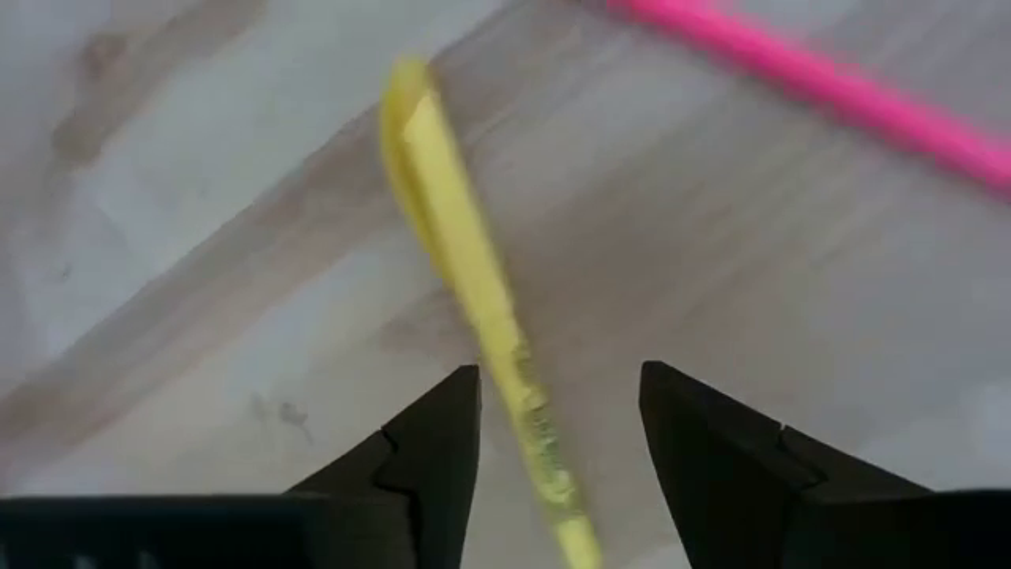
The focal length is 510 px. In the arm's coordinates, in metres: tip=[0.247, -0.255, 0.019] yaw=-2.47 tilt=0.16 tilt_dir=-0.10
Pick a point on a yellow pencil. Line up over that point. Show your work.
Yellow pencil: pixel (473, 301)
Spot straight below the gripper: (559, 350)
Error right in the image: about -0.020 m
Error up in the image: about 0.015 m
Image right, in the arm's axes = (cos(yaw), sin(yaw)) = (cos(-2.47), sin(-2.47)) = (-0.783, -0.622)
Image up, in the arm's axes = (-sin(yaw), cos(yaw)) = (0.622, -0.783)
Move = error right * image right + error up * image up = -0.020 * (-0.783, -0.622) + 0.015 * (0.622, -0.783) = (0.025, 0.001) m
Goal = tip + move = (0.247, -0.255) + (0.025, 0.001) = (0.272, -0.254) m
Length of the move = sqrt(0.025^2 + 0.001^2) = 0.025 m
Lined up before the move (within 0.02 m)? 0.025 >= 0.02, so no
